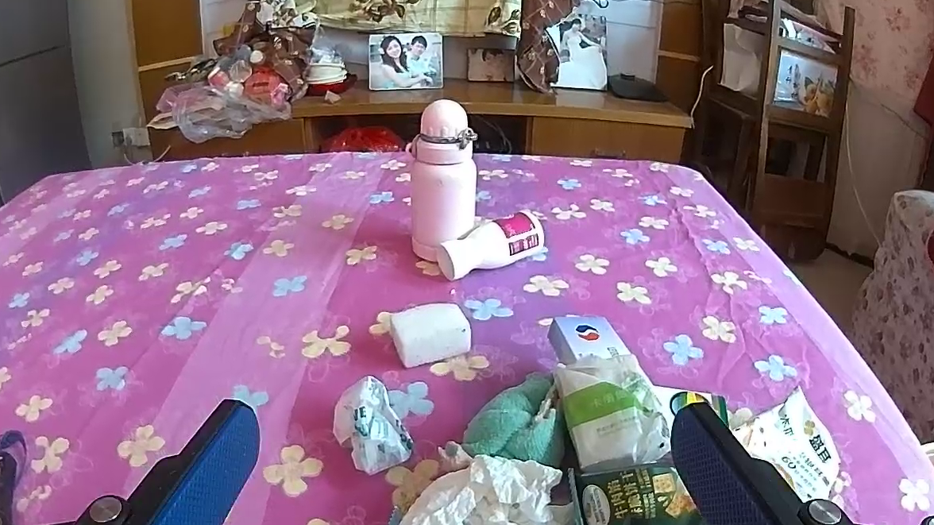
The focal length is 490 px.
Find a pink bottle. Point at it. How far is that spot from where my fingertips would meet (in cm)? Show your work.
Where the fingertips would meet: at (465, 402), depth ≈ 13.1 cm
Pink bottle: at (443, 175), depth ≈ 47.6 cm
Forward = object depth - fingertip depth = 47.6 - 13.1 = 34.5 cm
Right of the fingertips ≈ -2.2 cm
Down from the fingertips ≈ -13.2 cm
Total distance = √(forward² + right² + down²) = √(34.5² + (-2.2)² + (-13.2)²) = 37.0 cm
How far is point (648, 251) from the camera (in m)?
0.560
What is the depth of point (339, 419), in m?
0.311
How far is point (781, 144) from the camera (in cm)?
140.8
